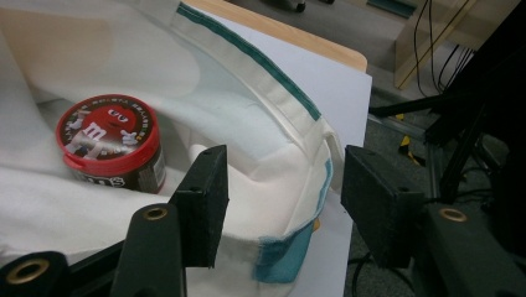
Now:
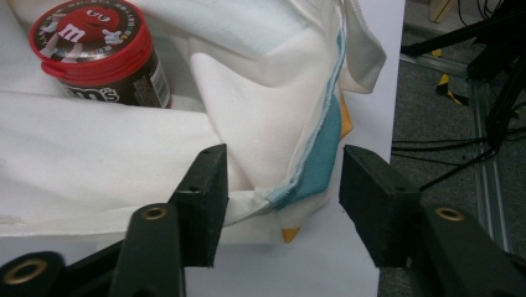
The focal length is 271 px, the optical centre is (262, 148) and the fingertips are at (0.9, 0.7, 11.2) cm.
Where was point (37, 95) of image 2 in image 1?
[49, 175]
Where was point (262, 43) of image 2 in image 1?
[256, 151]
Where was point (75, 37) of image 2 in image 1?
[97, 136]
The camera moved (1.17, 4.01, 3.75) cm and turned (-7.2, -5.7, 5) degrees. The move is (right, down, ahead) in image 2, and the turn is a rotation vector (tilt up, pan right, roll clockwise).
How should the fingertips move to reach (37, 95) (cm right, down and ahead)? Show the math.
Match in image 1: (49, 175)
Lens distortion: small
Without the rotation = (49, 175) rotated by (7.2, 5.7, -5) degrees = (92, 156)
Shift in y = 156 - 95 = 61 px
Pixels from centre = 156 - 148 = 8 px
Depth = (focal length * move down - pixels from centre * move ahead) / shift = (271 * 4.01 - 8 * 3.75) / 61 = (1086.71 - 30) / 61 = 1056.71 / 61 = 17.3 cm
Right of the camera: about -14.5 cm
Down from the camera: about -3.4 cm
Offset = (right, down, depth) - fingertips = (-14.5, -3.4, 17.3) - (0.9, 0.7, 11.2) = (-15.4, -4.1, 6.1) cm
Between the fingers? no
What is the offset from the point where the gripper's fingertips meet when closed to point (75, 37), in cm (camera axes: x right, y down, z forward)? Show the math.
Match in image 1: (97, 136)
Lens distortion: small
Without the rotation = (97, 136) rotated by (7.2, 5.7, -5) degrees = (129, 116)
Shift in y = 116 - 37 = 79 px
Pixels from centre = 116 - 148 = -32 px
Depth = (focal length * move down - pixels from centre * move ahead) / shift = (271 * 4.01 - (-32) * 3.75) / 79 = (1086.71 - (-120)) / 79 = 1206.71 / 79 = 15.3 cm
Right of the camera = (x - centre x) * depth / focal length = (75 - 262) * 15.3 / 271 = -10.6 cm
Down from the camera = (y - centre y) * depth / focal length = (37 - 148) * 15.3 / 271 = -6.3 cm
Offset = (right, down, depth) - fingertips = (-10.6, -6.3, 15.3) - (0.9, 0.7, 11.2) = (-11.5, -7.0, 4.1) cm
Between the fingers? no
